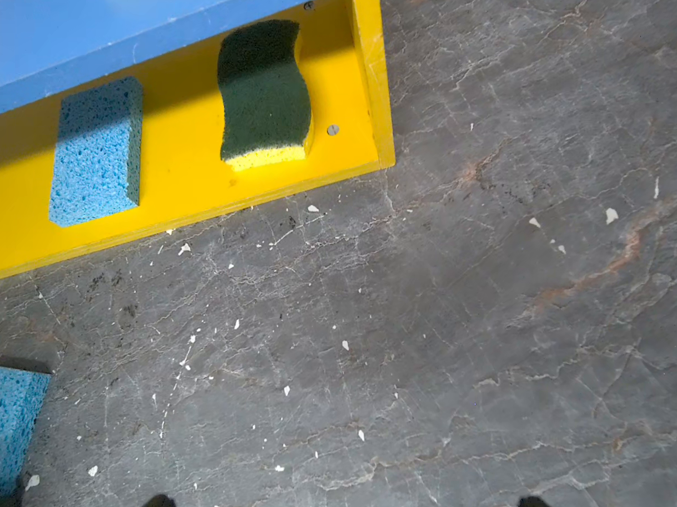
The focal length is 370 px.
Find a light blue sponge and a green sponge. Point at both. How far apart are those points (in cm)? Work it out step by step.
Light blue sponge: at (98, 147), depth ≈ 31.9 cm
Green sponge: at (261, 82), depth ≈ 28.8 cm
Gap in the image plane ≈ 14.9 cm
Depth gap = 31.9 - 28.8 = 3.1 cm
Total distance = √(gap in the image plane² + depth gap²) = √(14.9² + 3.1²) = 15.2 cm
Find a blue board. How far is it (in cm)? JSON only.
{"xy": [50, 29], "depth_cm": 18.2}
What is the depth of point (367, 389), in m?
0.25
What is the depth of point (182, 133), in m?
0.32
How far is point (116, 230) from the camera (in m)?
0.31
